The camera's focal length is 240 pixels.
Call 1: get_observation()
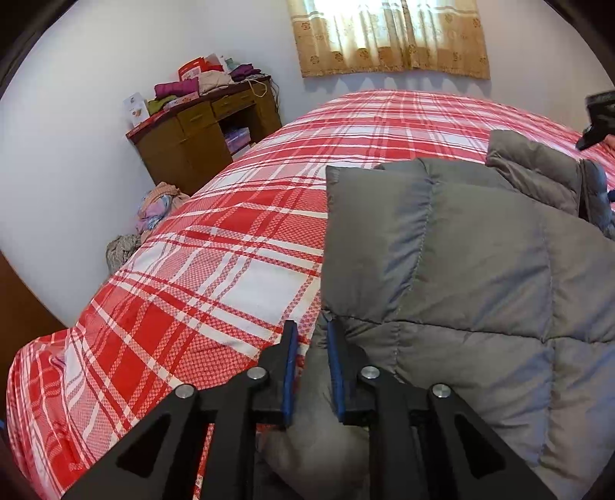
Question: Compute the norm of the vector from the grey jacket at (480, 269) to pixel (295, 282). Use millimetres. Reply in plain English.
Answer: The real-world distance between the grey jacket at (480, 269) and pixel (295, 282) is approximately 103 mm.

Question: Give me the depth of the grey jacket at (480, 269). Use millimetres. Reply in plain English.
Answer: Relative to the camera, the grey jacket at (480, 269) sits at a depth of 84 mm.

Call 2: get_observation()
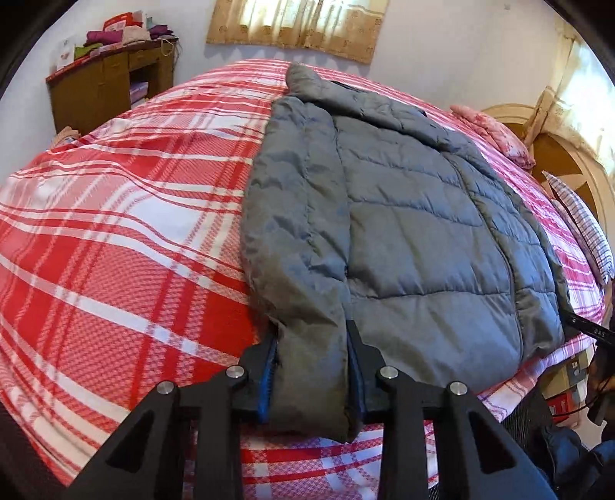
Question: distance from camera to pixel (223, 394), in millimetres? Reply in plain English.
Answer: From where the picture was taken, pixel (223, 394) is about 61 mm away.

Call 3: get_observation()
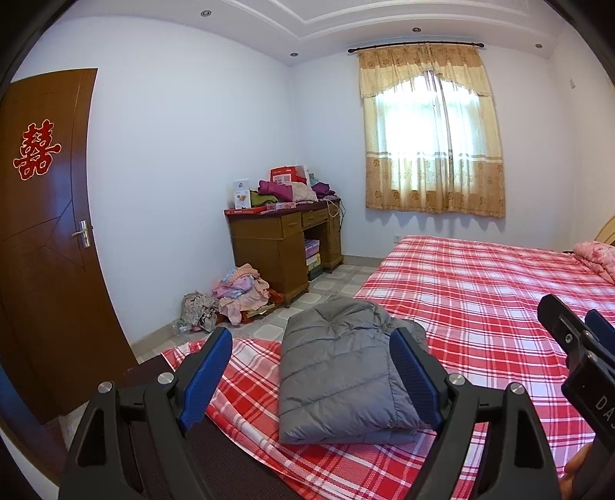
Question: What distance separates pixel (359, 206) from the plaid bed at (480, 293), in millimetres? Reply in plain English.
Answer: Measured in 3D, the distance from pixel (359, 206) to the plaid bed at (480, 293) is 2026 mm.

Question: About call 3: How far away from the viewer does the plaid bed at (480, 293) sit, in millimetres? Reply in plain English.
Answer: From the lens, the plaid bed at (480, 293) is about 658 mm away.

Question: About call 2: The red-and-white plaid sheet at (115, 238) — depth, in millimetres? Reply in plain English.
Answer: The red-and-white plaid sheet at (115, 238) is at a depth of 95 mm.

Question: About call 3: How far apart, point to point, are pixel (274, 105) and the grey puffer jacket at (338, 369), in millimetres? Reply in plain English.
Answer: A straight line from pixel (274, 105) to the grey puffer jacket at (338, 369) would be 2740 mm long.

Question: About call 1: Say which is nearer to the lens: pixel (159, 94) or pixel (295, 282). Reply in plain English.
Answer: Checking pixel (159, 94) against pixel (295, 282), the one with less depth is pixel (295, 282).

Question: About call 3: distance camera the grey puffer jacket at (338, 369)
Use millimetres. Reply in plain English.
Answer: The estimated depth of the grey puffer jacket at (338, 369) from the camera is 363 mm.

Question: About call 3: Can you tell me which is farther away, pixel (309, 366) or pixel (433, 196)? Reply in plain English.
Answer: Ranking pixel (309, 366) and pixel (433, 196) by depth, the farther comes out as pixel (433, 196).

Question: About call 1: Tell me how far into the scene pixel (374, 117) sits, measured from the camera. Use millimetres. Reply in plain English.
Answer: Relative to the camera, pixel (374, 117) sits at a depth of 416 mm.

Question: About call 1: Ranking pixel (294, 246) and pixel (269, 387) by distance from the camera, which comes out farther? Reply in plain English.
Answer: Of pixel (294, 246) and pixel (269, 387), the one sitting further away is pixel (294, 246).

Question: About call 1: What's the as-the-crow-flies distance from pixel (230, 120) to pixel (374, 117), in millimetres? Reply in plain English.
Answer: The segment joining pixel (230, 120) and pixel (374, 117) has a length of 1581 mm.

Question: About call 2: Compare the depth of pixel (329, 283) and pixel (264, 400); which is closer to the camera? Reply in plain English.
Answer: Comparing pixel (329, 283) with pixel (264, 400), the nearer to the camera is pixel (264, 400).

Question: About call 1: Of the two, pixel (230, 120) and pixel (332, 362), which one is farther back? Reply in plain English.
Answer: Checking pixel (230, 120) against pixel (332, 362), the farther from the camera turns out to be pixel (230, 120).

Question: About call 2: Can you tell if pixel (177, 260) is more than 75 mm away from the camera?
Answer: yes

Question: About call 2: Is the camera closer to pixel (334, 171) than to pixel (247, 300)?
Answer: no

